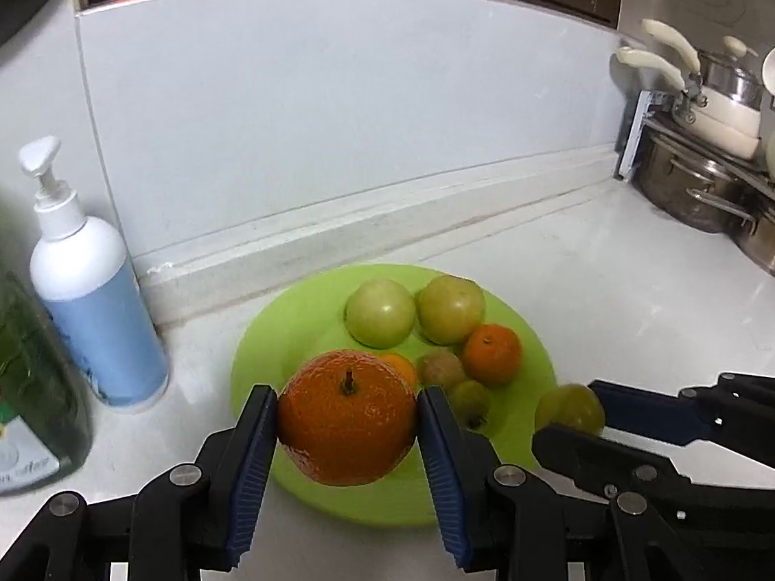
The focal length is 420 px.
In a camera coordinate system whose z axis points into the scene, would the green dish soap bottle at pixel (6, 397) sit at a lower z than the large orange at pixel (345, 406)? no
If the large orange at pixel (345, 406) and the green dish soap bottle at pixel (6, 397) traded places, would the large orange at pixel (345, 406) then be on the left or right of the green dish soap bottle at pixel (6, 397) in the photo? left
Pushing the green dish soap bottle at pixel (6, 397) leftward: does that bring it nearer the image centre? no
